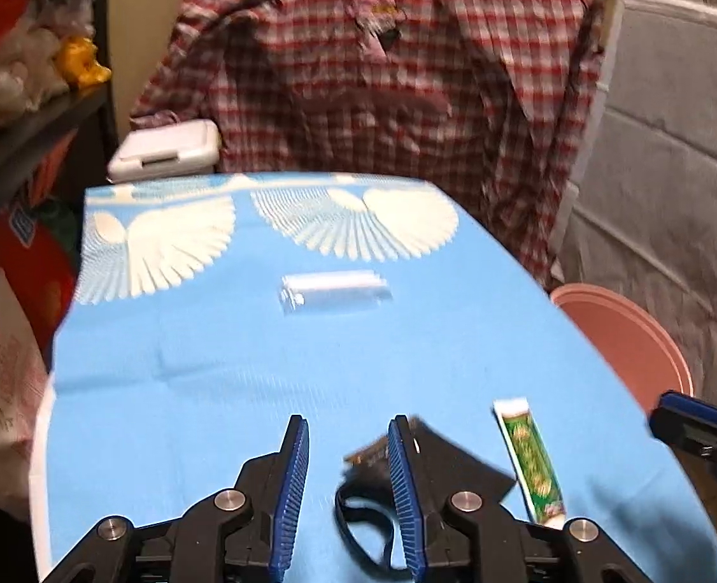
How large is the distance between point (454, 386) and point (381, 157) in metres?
0.611

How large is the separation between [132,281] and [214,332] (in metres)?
0.123

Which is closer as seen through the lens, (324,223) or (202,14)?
(324,223)

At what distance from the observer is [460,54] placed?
0.612 m

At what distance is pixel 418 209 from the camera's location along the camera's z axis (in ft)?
1.708

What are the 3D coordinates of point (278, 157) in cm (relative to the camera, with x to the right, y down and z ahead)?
(-17.6, -30.4, 83.3)

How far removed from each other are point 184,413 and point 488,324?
268 mm

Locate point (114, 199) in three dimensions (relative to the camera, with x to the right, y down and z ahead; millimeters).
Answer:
(-291, -118, 398)

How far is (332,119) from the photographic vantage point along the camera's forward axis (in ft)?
2.471

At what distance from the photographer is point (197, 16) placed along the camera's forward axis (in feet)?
1.820

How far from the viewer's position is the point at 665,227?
0.443m

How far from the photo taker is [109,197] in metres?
0.394

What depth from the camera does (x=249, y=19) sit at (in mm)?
599

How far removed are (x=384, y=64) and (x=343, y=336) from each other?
594mm

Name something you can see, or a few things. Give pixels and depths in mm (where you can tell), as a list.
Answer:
- white lidded box (165, 150): 577 mm
- clear plastic wrapper (333, 294)
- red plaid shirt (381, 66): 674 mm
- black pouch (442, 467): 86 mm

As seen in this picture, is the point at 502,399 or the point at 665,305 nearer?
the point at 502,399

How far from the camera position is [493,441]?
0.251 meters

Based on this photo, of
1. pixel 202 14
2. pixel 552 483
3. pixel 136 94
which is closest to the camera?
pixel 552 483
